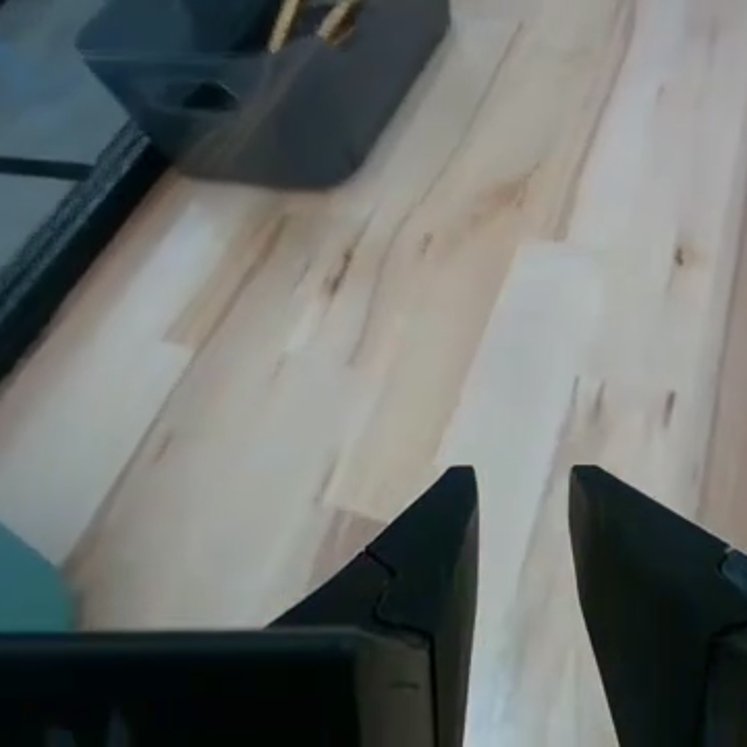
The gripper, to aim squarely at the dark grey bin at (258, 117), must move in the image up.
